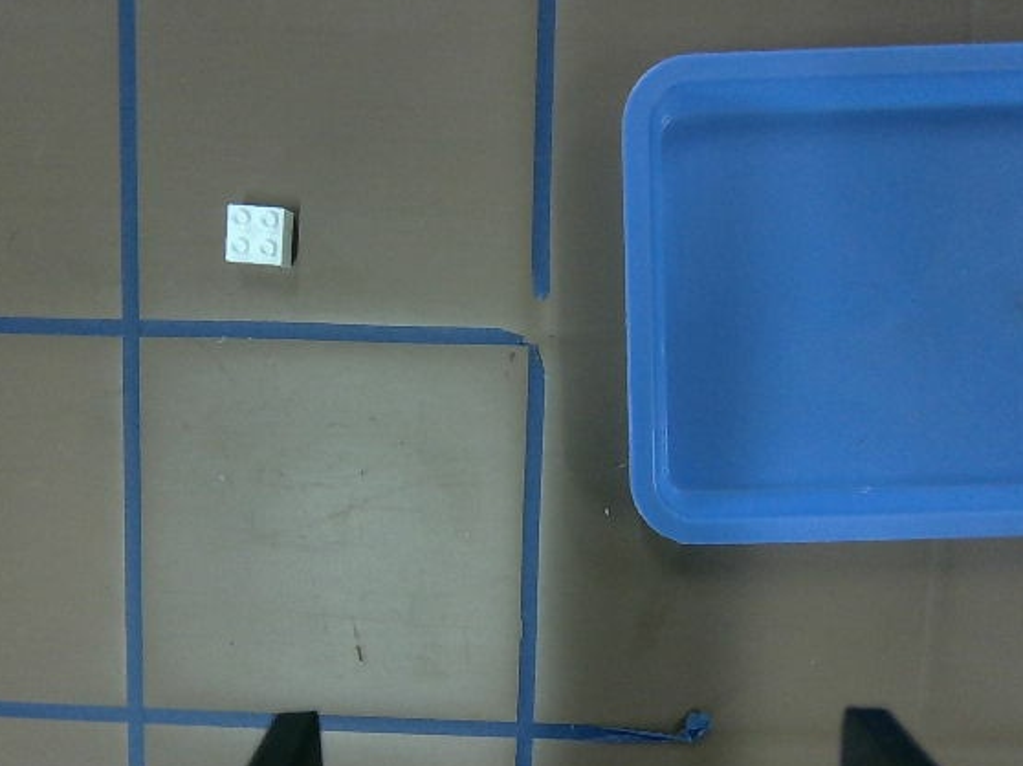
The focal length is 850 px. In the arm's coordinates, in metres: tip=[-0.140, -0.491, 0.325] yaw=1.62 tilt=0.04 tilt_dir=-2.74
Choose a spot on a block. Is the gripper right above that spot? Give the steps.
Block: pixel (255, 228)
Where the gripper would land: (554, 469)
Gap right in the image ≈ -0.165 m
Gap up in the image ≈ 0.142 m
Image right, in the arm's axes = (cos(yaw), sin(yaw)) = (cos(1.62), sin(1.62)) = (-0.049, 0.999)
Image up, in the arm's axes = (-sin(yaw), cos(yaw)) = (-0.999, -0.049)
Move = gap right · image right + gap up · image up = -0.165 · (-0.049, 0.999) + 0.142 · (-0.999, -0.049) = (-0.134, -0.172) m
Target = tip + move = (-0.140, -0.491) + (-0.134, -0.172) = (-0.274, -0.663) m
Length of the move = √((-0.134)² + (-0.172)²) = 0.218 m
Lined up (within 0.02 m)? 0.218 ≥ 0.02, so no
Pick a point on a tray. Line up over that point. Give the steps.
Tray: pixel (864, 228)
Where the gripper would land: (554, 469)
Gap right in the image ≈ 0.179 m
Gap up in the image ≈ 0.136 m
Image right, in the arm's axes = (cos(yaw), sin(yaw)) = (cos(1.62), sin(1.62)) = (-0.049, 0.999)
Image up, in the arm's axes = (-sin(yaw), cos(yaw)) = (-0.999, -0.049)
Move = gap right · image right + gap up · image up = 0.179 · (-0.049, 0.999) + 0.136 · (-0.999, -0.049) = (-0.145, 0.172) m
Target = tip + move = (-0.140, -0.491) + (-0.145, 0.172) = (-0.285, -0.319) m
Length of the move = √((-0.145)² + 0.172²) = 0.225 m
Lined up before the move (within 0.02 m)? 0.225 ≥ 0.02, so no
